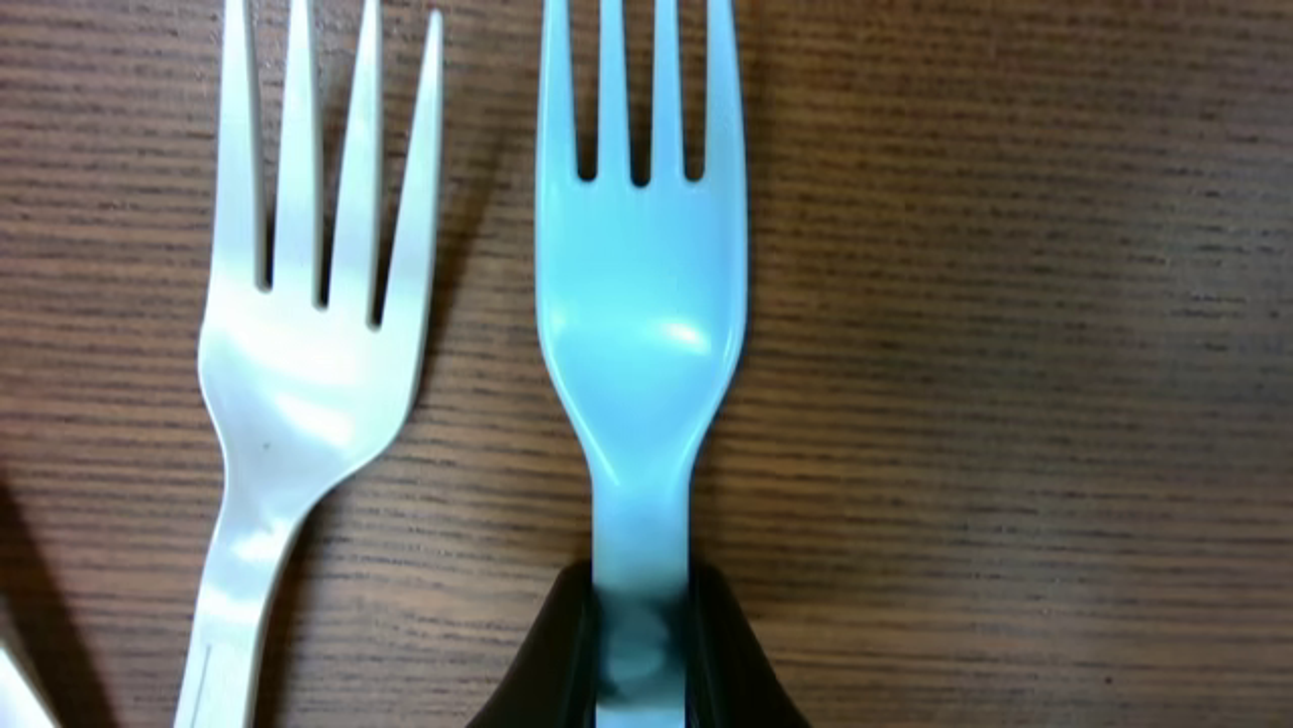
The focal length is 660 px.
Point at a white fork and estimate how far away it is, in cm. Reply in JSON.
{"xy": [308, 371], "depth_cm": 8.3}
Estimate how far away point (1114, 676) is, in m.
0.103
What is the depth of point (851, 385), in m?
0.088
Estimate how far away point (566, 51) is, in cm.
7.3
